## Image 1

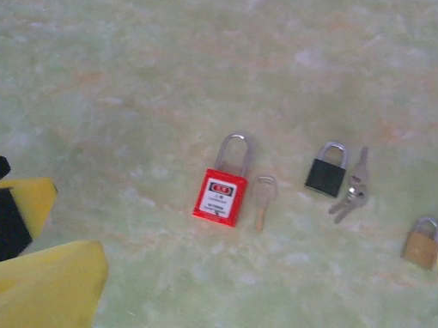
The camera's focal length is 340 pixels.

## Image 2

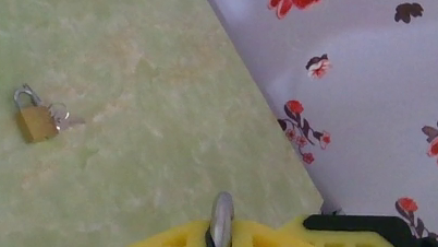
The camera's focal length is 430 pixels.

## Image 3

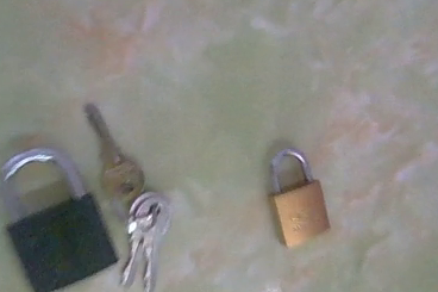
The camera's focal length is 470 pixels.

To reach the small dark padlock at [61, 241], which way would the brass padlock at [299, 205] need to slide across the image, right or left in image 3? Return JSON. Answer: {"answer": "left"}
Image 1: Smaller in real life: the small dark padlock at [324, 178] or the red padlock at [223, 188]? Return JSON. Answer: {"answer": "small dark padlock"}
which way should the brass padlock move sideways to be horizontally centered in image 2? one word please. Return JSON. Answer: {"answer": "right"}
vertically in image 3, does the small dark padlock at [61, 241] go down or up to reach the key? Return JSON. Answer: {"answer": "up"}
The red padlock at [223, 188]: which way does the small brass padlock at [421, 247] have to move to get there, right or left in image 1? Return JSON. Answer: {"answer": "left"}
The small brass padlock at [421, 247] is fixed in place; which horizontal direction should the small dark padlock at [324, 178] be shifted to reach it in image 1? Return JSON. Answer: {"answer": "right"}
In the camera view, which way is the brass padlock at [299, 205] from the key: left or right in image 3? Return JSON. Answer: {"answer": "right"}
